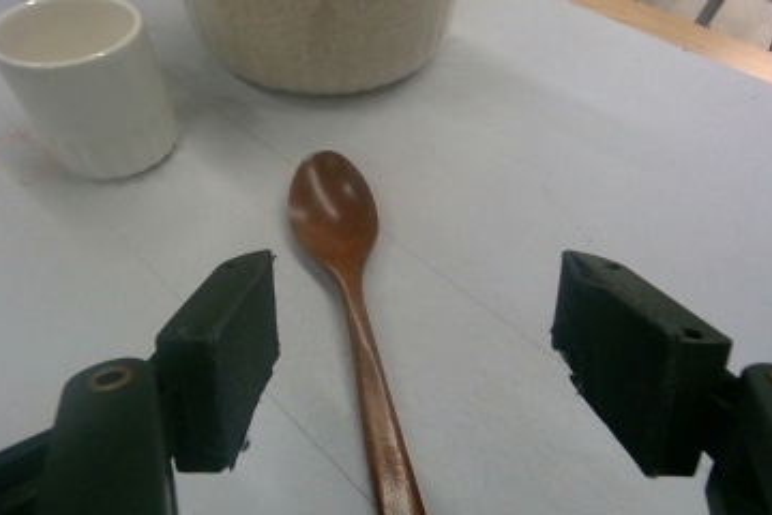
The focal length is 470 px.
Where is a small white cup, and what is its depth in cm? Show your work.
Location: (112, 95)
Opposite edges: (24, 108), (155, 61)
Apparent span = sqrt((155 - 24)^2 + (108 - 61)^2) = 139 px
Physical span: about 6.0 cm
Distance = focal length * physical span / apparent span = 470 * 6.0 / 139 = 20.3 cm
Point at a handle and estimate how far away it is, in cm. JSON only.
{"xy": [376, 398], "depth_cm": 18.2}
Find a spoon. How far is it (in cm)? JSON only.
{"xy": [333, 202], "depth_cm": 21.3}
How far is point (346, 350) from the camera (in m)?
0.197
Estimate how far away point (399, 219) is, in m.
0.240
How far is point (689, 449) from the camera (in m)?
0.071
